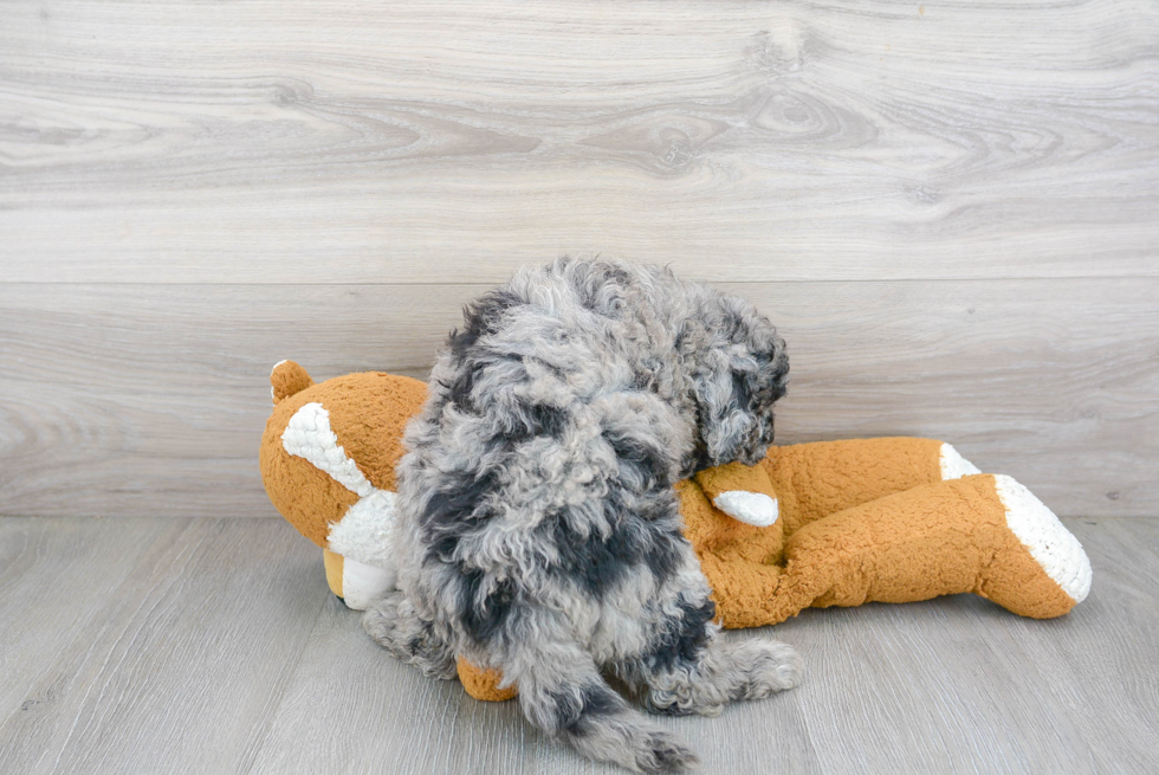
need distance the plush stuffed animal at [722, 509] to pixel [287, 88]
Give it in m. roughly 0.522 metres
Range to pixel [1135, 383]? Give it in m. I'd estimate 1.083 metres.
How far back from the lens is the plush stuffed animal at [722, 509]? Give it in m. Roughly 0.917 metres from the viewpoint.
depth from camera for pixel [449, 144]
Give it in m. Somewhere near 1.011 metres.
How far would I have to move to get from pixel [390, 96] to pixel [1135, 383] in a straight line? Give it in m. About 0.740 metres, straight-line.
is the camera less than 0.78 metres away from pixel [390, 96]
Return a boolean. false
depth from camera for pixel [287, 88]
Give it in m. Somewhere near 1.002 metres.
